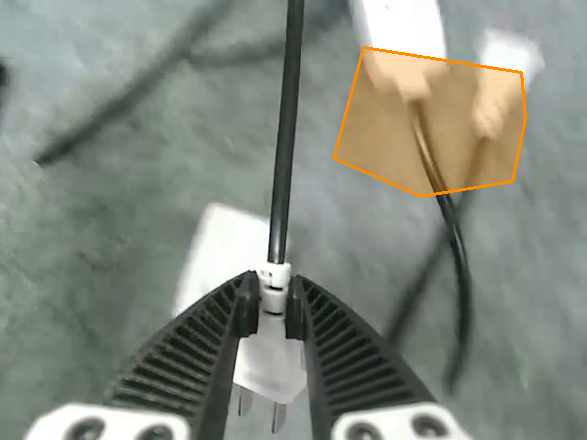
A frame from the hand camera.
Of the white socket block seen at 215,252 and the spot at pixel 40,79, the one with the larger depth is the spot at pixel 40,79.
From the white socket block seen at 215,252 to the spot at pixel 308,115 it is 7.9 cm.
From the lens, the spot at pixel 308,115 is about 19.7 cm away.
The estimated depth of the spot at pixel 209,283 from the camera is 16.4 cm.
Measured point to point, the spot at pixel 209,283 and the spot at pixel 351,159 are 8.4 cm apart.
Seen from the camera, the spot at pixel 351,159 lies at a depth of 19.2 cm.
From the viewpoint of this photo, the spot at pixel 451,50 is 19.8 cm away.
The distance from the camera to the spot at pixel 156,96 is 20.0 cm.
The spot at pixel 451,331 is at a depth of 17.4 cm.
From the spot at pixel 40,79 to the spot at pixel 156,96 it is 5.7 cm.
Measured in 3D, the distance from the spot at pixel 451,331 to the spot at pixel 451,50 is 12.9 cm.
